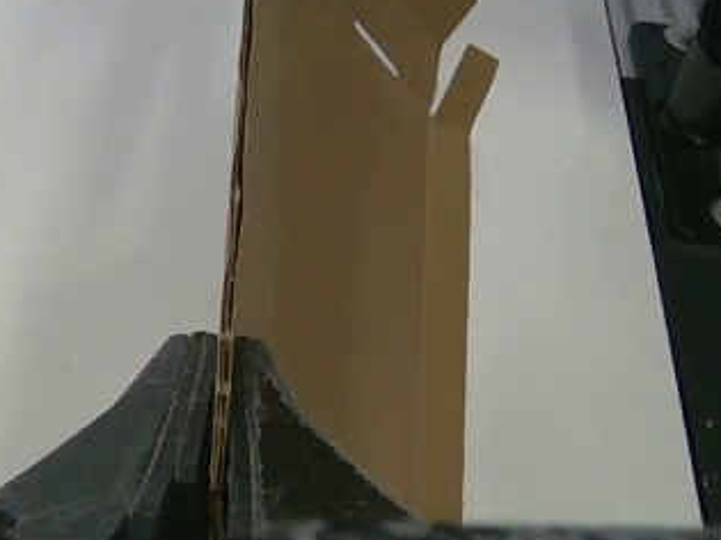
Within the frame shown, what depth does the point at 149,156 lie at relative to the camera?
521 millimetres

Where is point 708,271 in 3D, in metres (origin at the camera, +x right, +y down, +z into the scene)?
(0.190, 0.000, 0.519)

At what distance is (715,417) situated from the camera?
462 millimetres

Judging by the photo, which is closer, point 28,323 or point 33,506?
point 33,506

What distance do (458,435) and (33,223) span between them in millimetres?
255

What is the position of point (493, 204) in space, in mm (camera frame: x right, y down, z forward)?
(75, -38, 533)

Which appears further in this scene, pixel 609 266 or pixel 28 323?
pixel 609 266

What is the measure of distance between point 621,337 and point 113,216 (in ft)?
0.92

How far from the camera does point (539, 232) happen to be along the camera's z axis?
52.3 cm

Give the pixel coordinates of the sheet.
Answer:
[337, 197]

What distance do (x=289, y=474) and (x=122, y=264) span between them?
402 mm

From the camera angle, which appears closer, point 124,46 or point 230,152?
point 230,152

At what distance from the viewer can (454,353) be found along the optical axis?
432 millimetres

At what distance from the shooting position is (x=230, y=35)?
60.1 cm

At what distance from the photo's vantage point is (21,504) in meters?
0.08

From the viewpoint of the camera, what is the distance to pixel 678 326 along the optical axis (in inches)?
19.40

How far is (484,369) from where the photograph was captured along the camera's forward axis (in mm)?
460

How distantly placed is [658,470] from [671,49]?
32.2 centimetres
